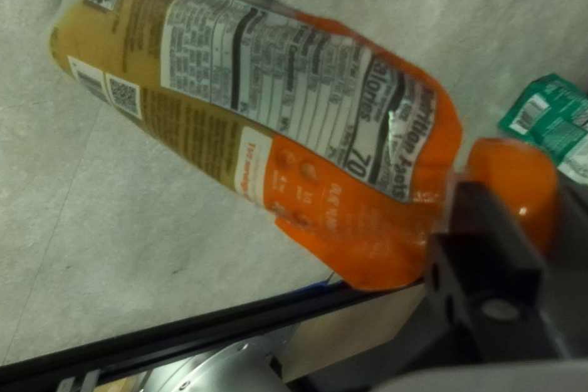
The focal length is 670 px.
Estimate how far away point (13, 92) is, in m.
0.262
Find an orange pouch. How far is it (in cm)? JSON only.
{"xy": [284, 103], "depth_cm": 17.2}
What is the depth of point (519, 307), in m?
0.117
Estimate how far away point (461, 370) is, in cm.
8.3
